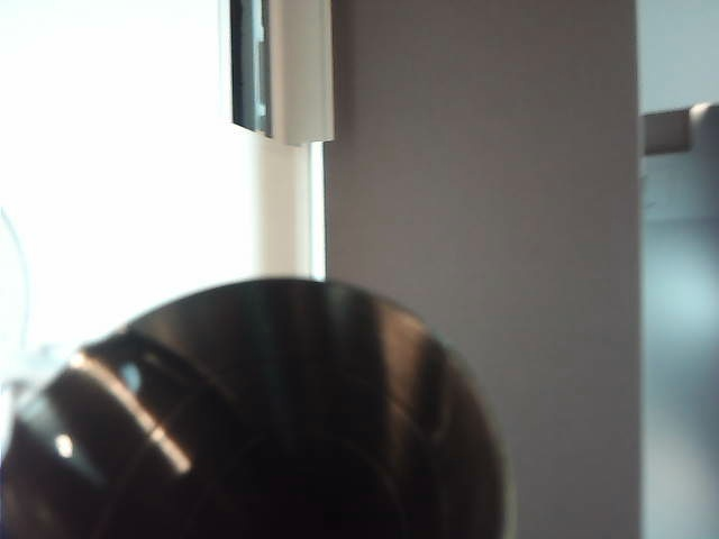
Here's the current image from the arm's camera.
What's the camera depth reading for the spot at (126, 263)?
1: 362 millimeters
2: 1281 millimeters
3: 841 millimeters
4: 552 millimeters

1: 362 millimeters

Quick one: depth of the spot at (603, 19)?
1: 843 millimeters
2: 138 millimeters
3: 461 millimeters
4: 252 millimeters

3: 461 millimeters

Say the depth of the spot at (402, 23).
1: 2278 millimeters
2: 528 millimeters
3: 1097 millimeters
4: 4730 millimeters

2: 528 millimeters

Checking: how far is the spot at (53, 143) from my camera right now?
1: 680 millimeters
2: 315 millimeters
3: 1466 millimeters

2: 315 millimeters

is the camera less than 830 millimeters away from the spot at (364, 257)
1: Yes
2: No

1: Yes

